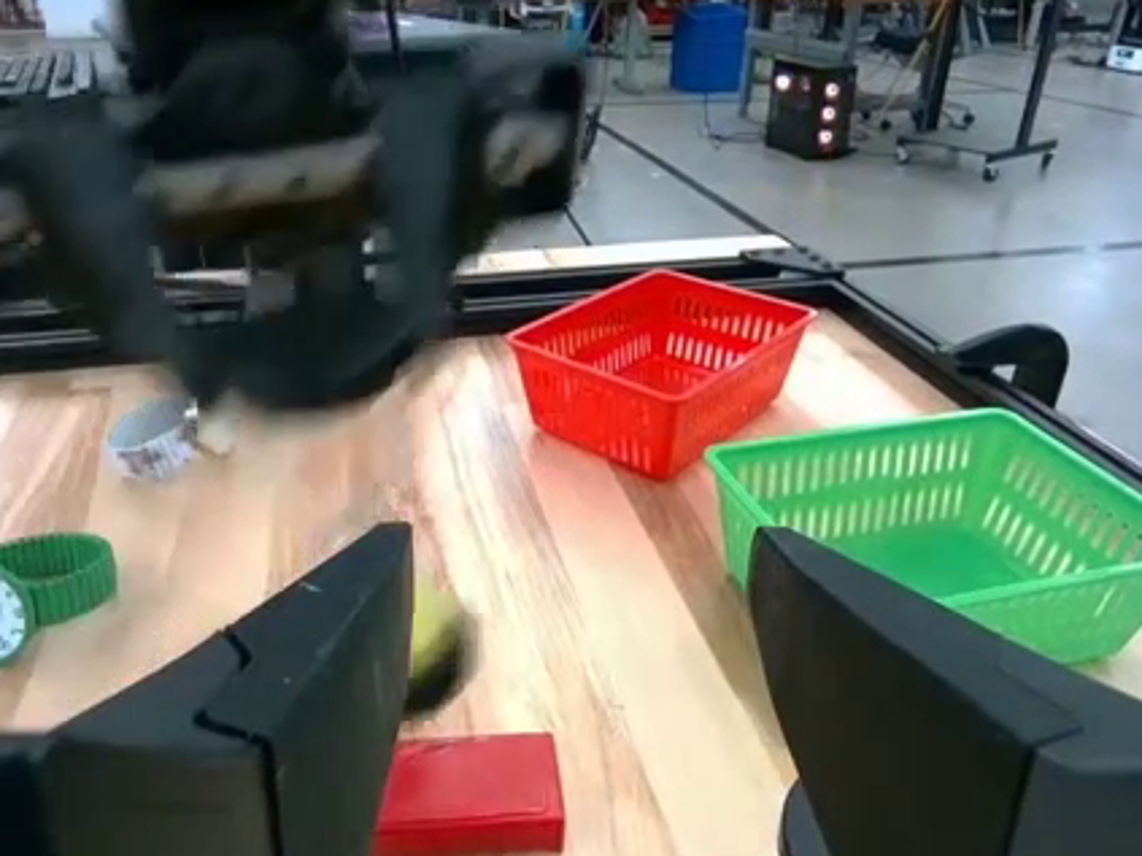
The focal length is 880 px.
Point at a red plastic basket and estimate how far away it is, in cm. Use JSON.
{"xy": [670, 336], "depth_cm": 57.1}
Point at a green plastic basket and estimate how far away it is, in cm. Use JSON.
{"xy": [951, 498], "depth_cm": 40.3}
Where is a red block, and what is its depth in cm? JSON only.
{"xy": [473, 803], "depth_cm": 26.9}
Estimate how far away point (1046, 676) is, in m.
0.068
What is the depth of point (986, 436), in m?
0.397
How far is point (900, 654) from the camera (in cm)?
7.2
